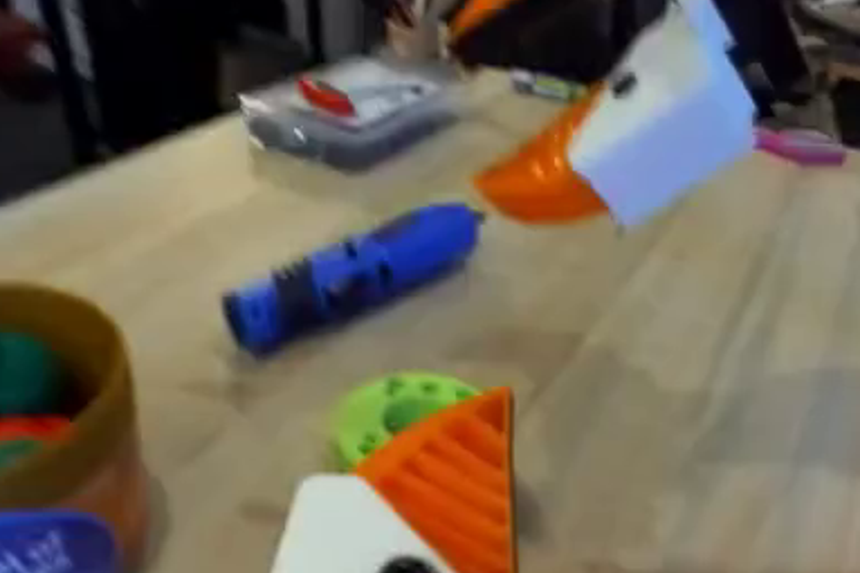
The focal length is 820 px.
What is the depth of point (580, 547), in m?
0.393
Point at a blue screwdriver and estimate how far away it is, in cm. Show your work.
Location: (387, 261)
Endpoints: (342, 240), (371, 306)
Size in pixels = √((371 − 342)² + (306 − 240)²) = 72 px
Actual size ≈ 4.6 cm
Depth = focal length × actual size ÷ size in pixels = 820 × 4.6 ÷ 72 = 52.4 cm
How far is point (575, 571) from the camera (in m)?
0.381
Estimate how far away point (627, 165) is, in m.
0.258
